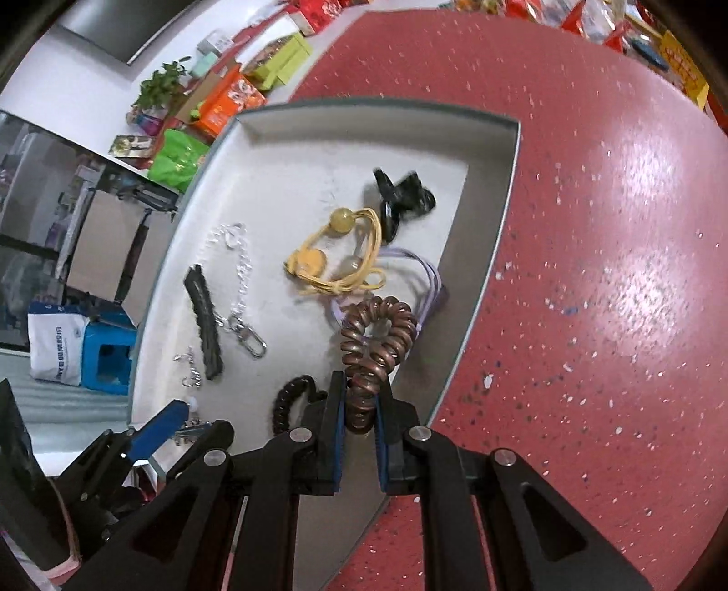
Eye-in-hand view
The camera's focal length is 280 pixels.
Distance of the spot at pixel (380, 322) relative to the spot at pixel (427, 143)?
A) 38.9 cm
B) 10.4 cm
C) 16.1 cm
D) 25.0 cm
B
Going by depth from the camera, is the spot at pixel (244, 412) the nearer one relative to the spot at pixel (259, 469)?
A) No
B) Yes
A
Which sits closer to the camera, the spot at pixel (243, 104) or the spot at pixel (427, 143), in this frame?
A) the spot at pixel (427, 143)
B) the spot at pixel (243, 104)
A
What distance is the spot at pixel (477, 369) from the camera at?
A) 12.0 cm
B) 24.2 cm
A
how far is it the spot at pixel (243, 104) to the spot at pixel (259, 469)
A) 37.1 cm
B) 73.8 cm
C) 18.7 cm
D) 146.7 cm
D
Using depth, how far is the spot at pixel (244, 412) from the spot at pixel (477, 369)?
A) 8.7 cm
B) 13.9 cm
B
From the camera's point of view, is the spot at pixel (380, 322) more than 9.2 cm away?
A) No
B) Yes
B
Is the spot at pixel (303, 379) less than 30 cm from the camera?
A) No
B) Yes
B
